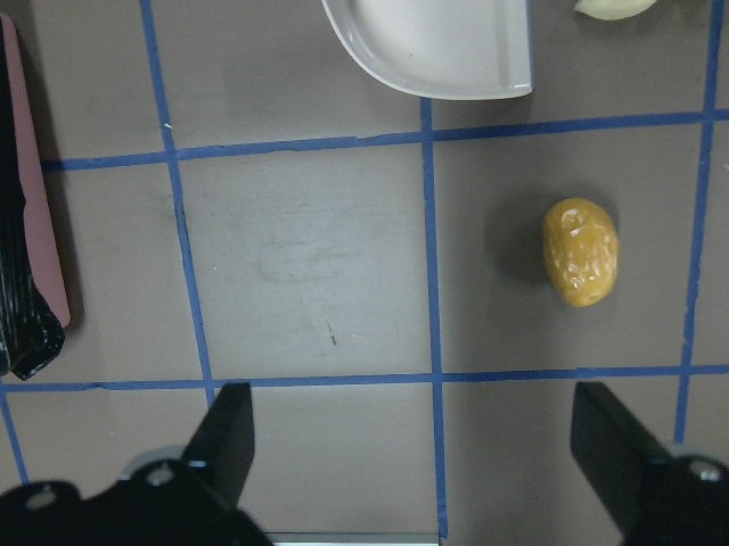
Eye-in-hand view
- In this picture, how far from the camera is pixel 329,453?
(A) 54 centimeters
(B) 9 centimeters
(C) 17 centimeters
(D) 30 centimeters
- A
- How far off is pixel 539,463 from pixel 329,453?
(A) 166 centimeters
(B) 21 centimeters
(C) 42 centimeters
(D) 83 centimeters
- B
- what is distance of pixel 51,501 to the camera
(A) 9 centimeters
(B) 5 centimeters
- A
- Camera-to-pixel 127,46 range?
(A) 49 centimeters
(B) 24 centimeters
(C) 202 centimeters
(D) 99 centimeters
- A
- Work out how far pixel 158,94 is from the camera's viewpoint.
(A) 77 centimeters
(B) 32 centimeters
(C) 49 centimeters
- C
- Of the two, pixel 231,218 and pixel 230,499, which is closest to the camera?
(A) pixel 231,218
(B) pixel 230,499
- B
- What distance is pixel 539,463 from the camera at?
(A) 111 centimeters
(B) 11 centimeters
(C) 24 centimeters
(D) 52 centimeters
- D
